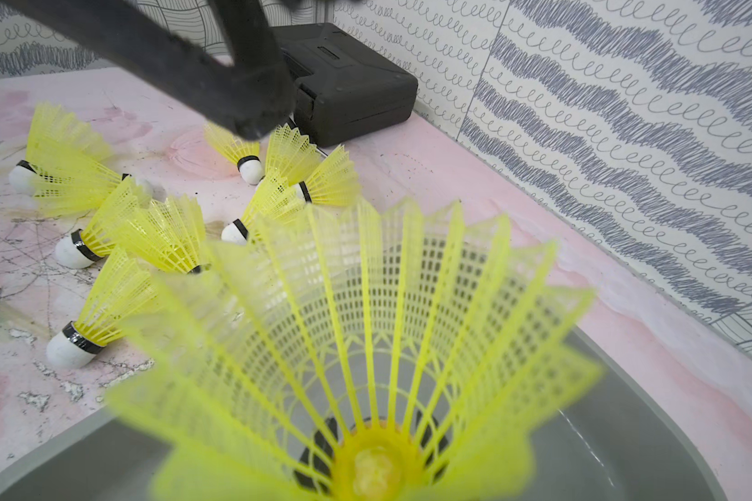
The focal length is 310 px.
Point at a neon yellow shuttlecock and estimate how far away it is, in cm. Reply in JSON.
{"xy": [123, 292], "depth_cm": 20.5}
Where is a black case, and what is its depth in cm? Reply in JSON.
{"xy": [357, 93], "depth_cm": 40.1}
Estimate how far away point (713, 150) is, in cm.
31.4
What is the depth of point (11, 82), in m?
0.390
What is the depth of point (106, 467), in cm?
16.4
